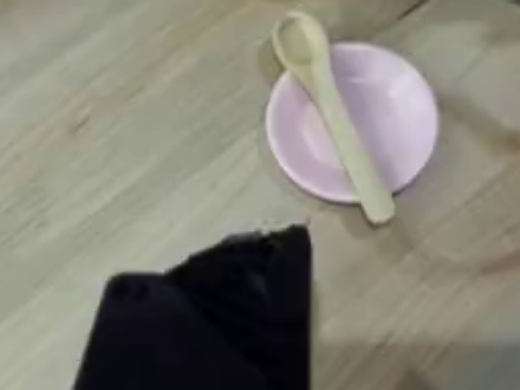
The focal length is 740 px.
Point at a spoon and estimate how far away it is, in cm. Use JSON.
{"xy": [334, 114], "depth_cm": 33.4}
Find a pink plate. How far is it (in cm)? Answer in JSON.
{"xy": [384, 112], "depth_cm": 34.7}
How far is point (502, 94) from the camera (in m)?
0.35
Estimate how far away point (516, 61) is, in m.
0.36
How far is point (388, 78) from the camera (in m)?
0.35
